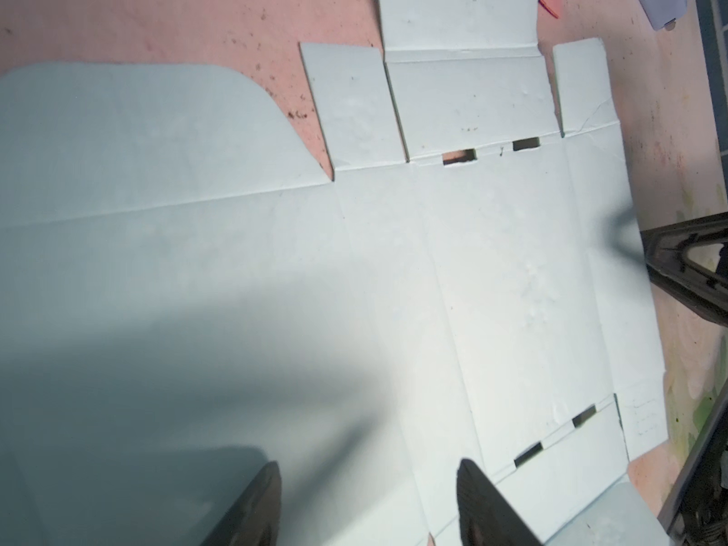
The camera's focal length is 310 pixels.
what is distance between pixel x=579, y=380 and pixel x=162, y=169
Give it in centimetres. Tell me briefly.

~22.4 cm

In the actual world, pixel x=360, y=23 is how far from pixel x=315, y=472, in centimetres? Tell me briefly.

Approximately 16.7 cm.

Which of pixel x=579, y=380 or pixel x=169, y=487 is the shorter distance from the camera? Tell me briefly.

Pixel x=169, y=487 is closer.

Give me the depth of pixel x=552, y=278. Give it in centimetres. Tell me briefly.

Approximately 17.0 cm.

